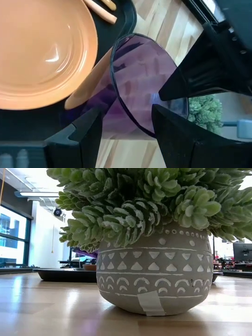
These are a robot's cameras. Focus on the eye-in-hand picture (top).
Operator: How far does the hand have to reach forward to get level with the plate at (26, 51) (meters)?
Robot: Still 0.165 m.
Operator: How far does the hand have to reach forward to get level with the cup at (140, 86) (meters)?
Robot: Still 0.059 m.
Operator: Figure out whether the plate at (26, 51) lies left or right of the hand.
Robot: It's left for the plate at (26, 51).
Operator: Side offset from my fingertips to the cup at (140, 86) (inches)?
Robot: My estimate is 0.7 in right.
